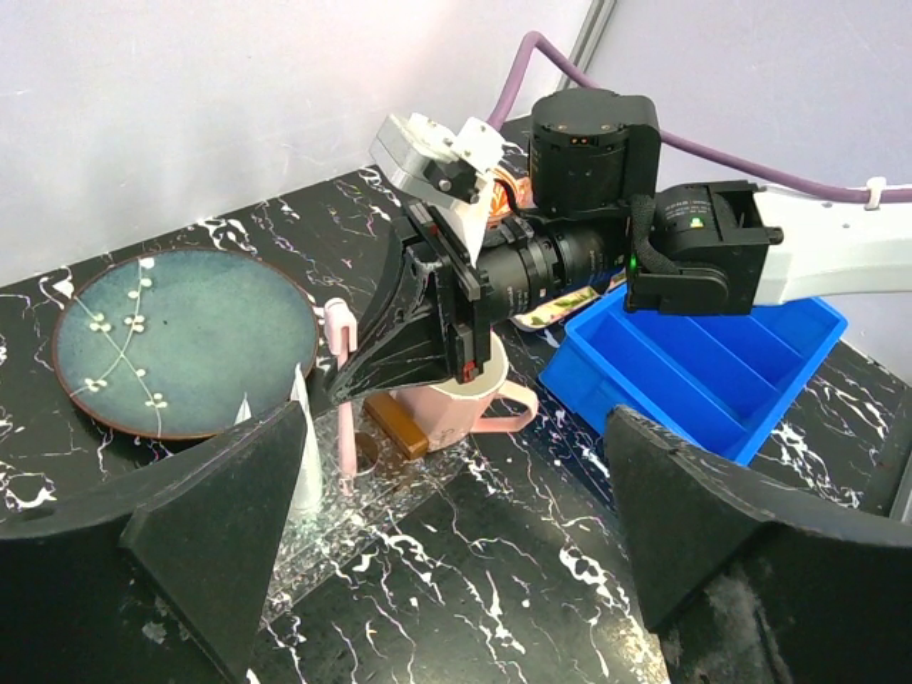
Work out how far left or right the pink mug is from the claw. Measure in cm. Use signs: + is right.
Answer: -0.7
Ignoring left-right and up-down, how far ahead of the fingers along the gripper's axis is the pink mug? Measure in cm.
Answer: 15.4
